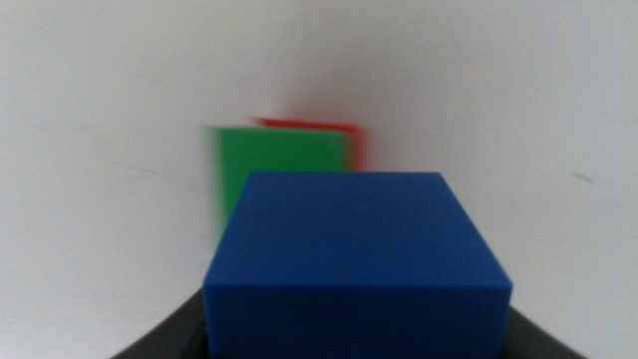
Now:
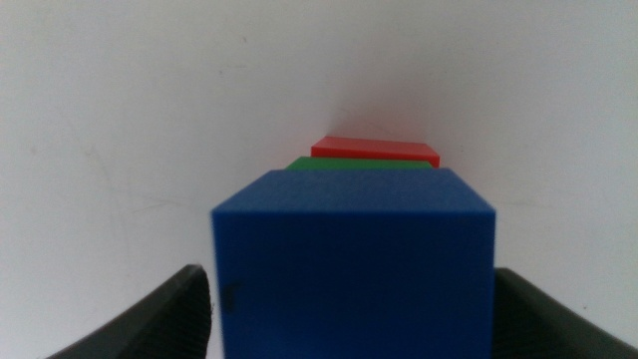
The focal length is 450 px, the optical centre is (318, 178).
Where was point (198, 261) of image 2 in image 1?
[196, 228]
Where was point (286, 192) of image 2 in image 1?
moved
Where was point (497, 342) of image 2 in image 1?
on the gripper
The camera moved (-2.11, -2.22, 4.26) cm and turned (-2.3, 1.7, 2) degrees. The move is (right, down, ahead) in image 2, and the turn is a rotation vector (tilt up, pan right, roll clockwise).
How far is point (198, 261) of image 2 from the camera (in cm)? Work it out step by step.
Same point in image 1: (196, 228)
Lens distortion: small
Without the rotation = (196, 228) rotated by (2.3, -1.7, -2) degrees = (184, 215)
Parallax in y = 215 - 261 = -46 px
Pixels from centre = 215 - 178 = 37 px
Depth = (focal length * move down - pixels from centre * move ahead) / parallax = (450 * (-2.22) - 37 * 4.26) / (-46) = (-999 - 157.62) / (-46) = -1156.62 / (-46) = 25.1 cm
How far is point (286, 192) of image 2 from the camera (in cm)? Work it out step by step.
Same point in image 1: it moved, so can't triangulate
Estimated depth ~ 12.2 cm
